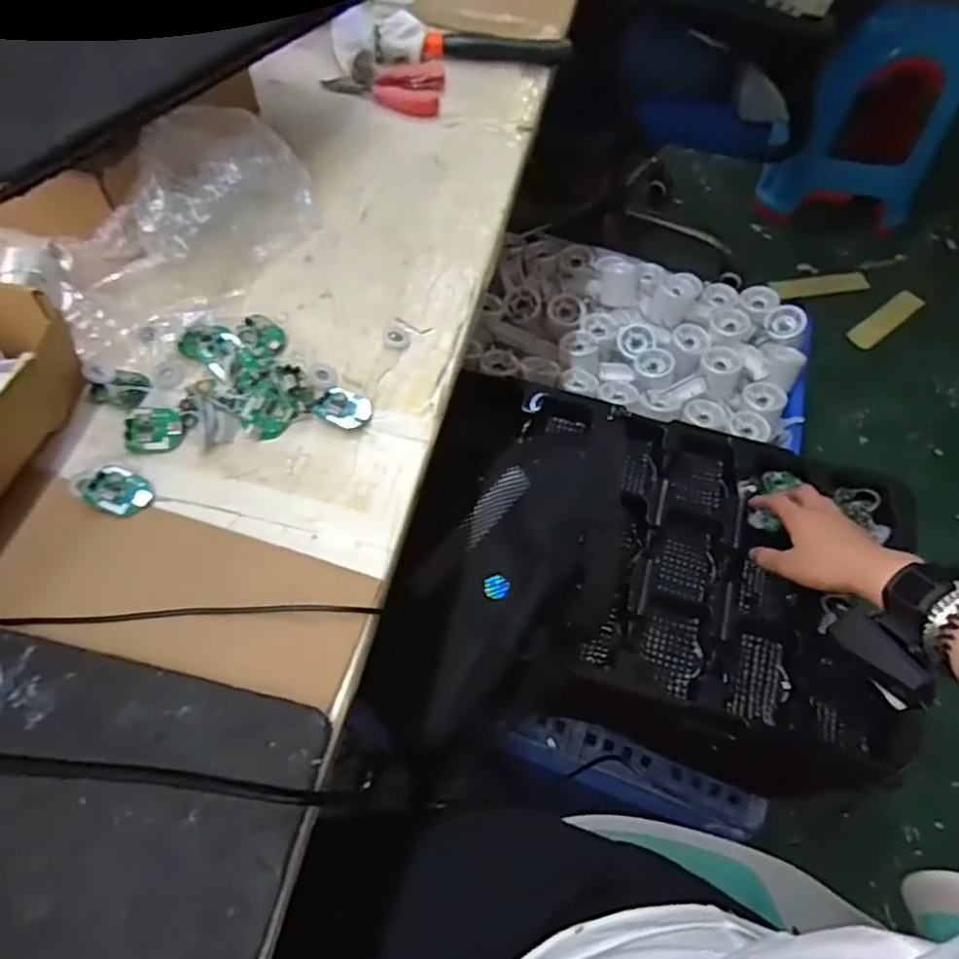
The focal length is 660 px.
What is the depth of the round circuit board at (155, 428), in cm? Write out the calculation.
Opposite edges: (124, 431), (187, 431)
Actual size ~ 4.1 cm
Size in pixels = 187 - 124 = 63 px
Depth = focal length * actual size / size in pixels = 660 * 4.1 / 63 = 43.0 cm
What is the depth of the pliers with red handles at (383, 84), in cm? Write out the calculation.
Opposite edges: (321, 80), (441, 97)
Actual size ~ 11.4 cm
Size in pixels = sqrt((441 - 321)**2 + (97 - 80)**2) = 121 px
Depth = focal length * actual size / size in pixels = 660 * 11.4 / 121 = 62.2 cm
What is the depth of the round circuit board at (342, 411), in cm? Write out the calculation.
Opposite edges: (317, 398), (370, 421)
Actual size ~ 3.8 cm
Size in pixels = sqrt((370 - 317)**2 + (421 - 398)**2) = 58 px
Depth = focal length * actual size / size in pixels = 660 * 3.8 / 58 = 43.2 cm
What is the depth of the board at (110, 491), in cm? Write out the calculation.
Opposite edges: (78, 478), (151, 505)
Actual size ~ 4.7 cm
Size in pixels = sqrt((151 - 78)**2 + (505 - 478)**2) = 78 px
Depth = focal length * actual size / size in pixels = 660 * 4.7 / 78 = 39.8 cm
